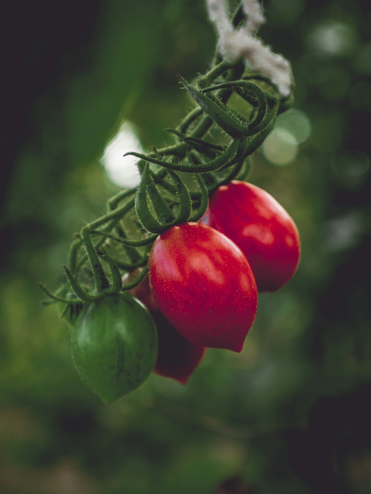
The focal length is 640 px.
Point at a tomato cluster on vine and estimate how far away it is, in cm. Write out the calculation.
Location: (180, 244)
Opposite edges: (103, 398), (266, 78)
Span in pixels = √((266 - 103)² + (398 - 78)²) = 359 px
Physical span ≈ 11.9 cm
Distance from the camera = focal length × physical span / span in pixels = 640 × 11.9 / 359 = 21.2 cm
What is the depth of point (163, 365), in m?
0.24
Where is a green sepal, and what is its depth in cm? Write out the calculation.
Location: (195, 167)
Opposite edges: (125, 154), (232, 157)
Span in pixels = √((232 - 125)² + (157 - 154)²) = 107 px
Physical span ≈ 3.2 cm
Distance from the camera = focal length × physical span / span in pixels = 640 × 3.2 / 107 = 19.1 cm
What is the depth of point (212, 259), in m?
0.20
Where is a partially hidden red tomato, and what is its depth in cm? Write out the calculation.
Location: (203, 286)
Opposite edges: (170, 227), (240, 350)
Span in pixels = √((240 - 170)² + (350 - 227)²) = 142 px
Physical span ≈ 4.4 cm
Distance from the camera = focal length × physical span / span in pixels = 640 × 4.4 / 142 = 19.8 cm
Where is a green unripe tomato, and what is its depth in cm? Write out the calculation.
Location: (114, 345)
Opposite edges: (110, 402), (117, 294)
Span in pixels = √((117 - 110)² + (402 - 294)²) = 108 px
Physical span ≈ 3.6 cm
Distance from the camera = focal length × physical span / span in pixels = 640 × 3.6 / 108 = 21.3 cm
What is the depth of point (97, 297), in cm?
21.2
